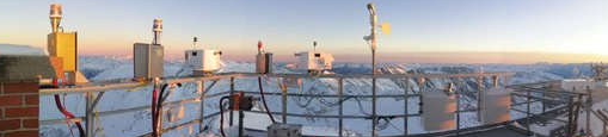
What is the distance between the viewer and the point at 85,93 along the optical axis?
3.16 m

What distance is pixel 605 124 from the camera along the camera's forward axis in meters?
3.95

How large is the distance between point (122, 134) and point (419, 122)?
242ft

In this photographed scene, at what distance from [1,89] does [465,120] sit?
7136 millimetres

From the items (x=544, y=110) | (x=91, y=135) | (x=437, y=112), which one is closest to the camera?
(x=91, y=135)

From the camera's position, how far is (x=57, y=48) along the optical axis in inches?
129

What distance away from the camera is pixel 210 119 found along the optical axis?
18.8 ft

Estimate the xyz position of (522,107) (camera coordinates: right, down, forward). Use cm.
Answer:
(441, 79, 649)

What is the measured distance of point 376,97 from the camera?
5.39 m

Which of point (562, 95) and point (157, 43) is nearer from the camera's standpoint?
point (157, 43)

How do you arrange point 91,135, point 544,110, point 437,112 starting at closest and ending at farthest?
point 91,135 → point 437,112 → point 544,110

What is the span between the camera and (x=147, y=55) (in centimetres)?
387

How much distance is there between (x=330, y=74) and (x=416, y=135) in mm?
1872

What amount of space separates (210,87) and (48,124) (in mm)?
2552

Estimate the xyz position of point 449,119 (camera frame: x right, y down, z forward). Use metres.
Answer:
(2.40, 0.84, 5.34)

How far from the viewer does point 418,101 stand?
563 centimetres

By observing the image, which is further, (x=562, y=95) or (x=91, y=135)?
(x=562, y=95)

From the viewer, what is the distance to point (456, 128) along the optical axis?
5.92m

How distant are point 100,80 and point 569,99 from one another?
666 cm

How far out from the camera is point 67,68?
3.38 metres

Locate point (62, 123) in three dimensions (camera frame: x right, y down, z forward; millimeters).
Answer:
(-2098, 478, 2951)

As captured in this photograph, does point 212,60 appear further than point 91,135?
Yes

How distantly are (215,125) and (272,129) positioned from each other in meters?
1.51
